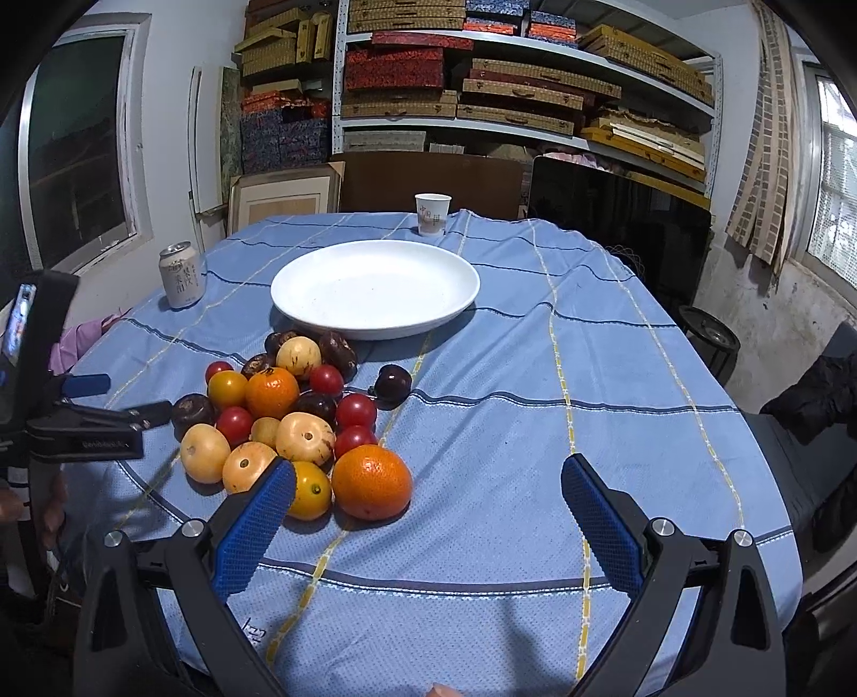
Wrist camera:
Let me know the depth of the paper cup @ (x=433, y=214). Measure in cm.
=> 60.6 cm or so.
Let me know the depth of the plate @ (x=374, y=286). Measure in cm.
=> 42.4 cm or so.
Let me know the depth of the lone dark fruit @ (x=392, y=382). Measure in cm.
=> 26.2 cm or so.
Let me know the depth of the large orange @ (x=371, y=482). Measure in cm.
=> 16.9 cm or so.
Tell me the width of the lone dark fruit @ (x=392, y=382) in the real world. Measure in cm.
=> About 2.9 cm, judging by the image.
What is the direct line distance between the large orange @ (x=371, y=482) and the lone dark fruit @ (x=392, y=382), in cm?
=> 10.6 cm or so.
